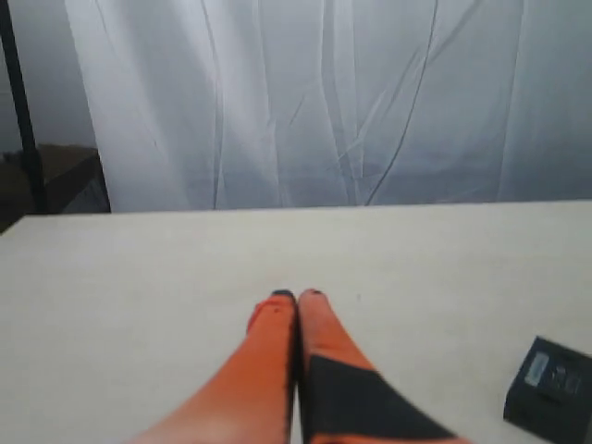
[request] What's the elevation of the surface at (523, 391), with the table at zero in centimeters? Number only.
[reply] 3.1
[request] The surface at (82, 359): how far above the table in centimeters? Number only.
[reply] 0.0
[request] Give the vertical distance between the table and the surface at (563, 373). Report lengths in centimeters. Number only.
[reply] 3.1
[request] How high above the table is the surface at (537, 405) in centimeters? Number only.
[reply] 3.0
